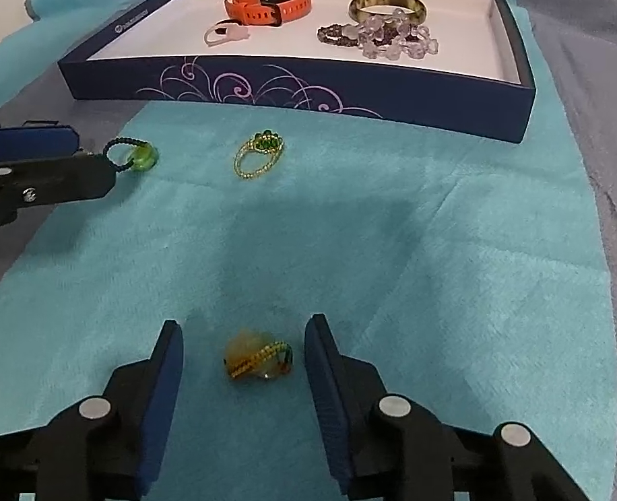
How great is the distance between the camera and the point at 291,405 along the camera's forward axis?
117mm

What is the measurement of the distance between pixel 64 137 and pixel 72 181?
0.208 feet

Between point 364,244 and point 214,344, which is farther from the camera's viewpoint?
point 364,244

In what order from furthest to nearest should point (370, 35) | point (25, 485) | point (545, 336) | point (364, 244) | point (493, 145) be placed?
point (370, 35) > point (493, 145) > point (364, 244) > point (545, 336) > point (25, 485)

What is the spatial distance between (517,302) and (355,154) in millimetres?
97

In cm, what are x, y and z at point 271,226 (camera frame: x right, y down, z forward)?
(-1.5, -0.9, 16.2)

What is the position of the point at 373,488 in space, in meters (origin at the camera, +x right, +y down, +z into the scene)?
(0.014, 0.045, 0.069)

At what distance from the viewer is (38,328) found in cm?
13.6

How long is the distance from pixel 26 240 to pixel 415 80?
0.202 metres

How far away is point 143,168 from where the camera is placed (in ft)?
0.619

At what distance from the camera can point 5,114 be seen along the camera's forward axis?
0.850 ft

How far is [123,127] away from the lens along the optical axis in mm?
219

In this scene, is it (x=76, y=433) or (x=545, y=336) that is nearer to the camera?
(x=76, y=433)

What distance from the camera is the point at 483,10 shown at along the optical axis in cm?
28.1

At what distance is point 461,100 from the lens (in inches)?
6.93

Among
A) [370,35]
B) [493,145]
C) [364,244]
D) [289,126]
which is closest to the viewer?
[364,244]

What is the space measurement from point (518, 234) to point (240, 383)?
4.61 inches

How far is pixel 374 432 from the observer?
0.077 m

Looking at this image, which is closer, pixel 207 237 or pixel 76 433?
pixel 76 433

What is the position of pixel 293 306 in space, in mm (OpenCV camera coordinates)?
(-5, 19, 139)

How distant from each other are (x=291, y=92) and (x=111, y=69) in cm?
12.1

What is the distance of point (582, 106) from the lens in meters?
0.202
